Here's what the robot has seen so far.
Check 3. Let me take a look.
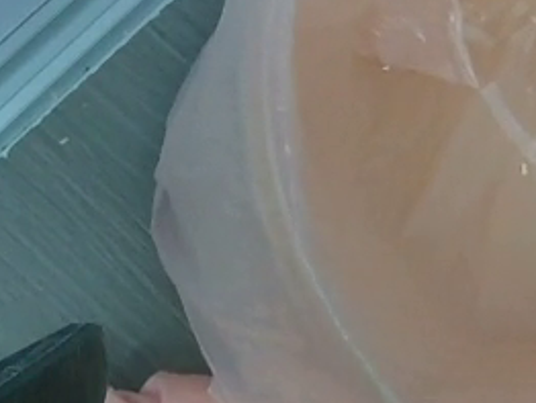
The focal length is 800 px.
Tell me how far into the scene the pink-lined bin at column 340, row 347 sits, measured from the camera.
It's roughly 19.0 centimetres from the lens.

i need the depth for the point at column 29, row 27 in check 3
45.9 centimetres.

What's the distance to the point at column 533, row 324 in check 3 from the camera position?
The depth is 32.3 centimetres.

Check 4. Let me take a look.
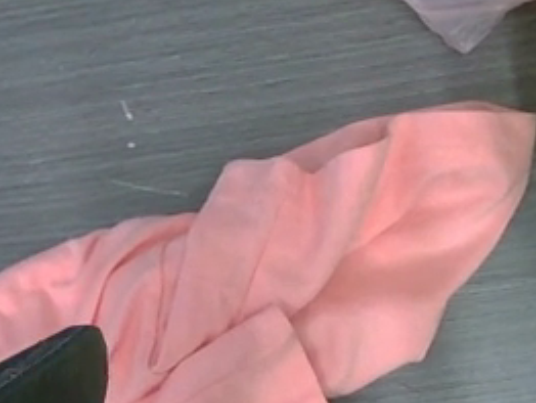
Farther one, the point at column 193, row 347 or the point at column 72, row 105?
Looks like the point at column 72, row 105.

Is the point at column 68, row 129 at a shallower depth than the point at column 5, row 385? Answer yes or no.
no

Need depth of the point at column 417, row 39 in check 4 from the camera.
38.9 centimetres from the camera.

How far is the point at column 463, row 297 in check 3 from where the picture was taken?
About 32.5 centimetres from the camera.

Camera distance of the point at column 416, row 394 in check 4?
Close to 36.0 centimetres.

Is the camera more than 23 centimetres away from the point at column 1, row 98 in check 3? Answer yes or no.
yes

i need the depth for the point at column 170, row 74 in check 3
Its depth is about 45.4 centimetres.

